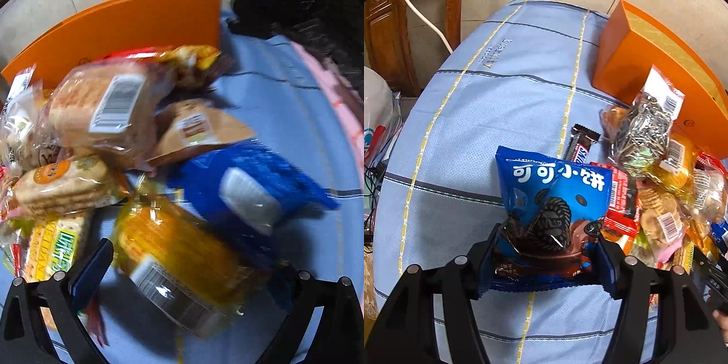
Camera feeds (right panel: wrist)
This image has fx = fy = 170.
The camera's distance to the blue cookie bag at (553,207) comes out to 8.5 cm.
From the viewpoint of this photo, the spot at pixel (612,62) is 16.9 cm away.
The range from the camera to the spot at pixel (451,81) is 18.4 cm.
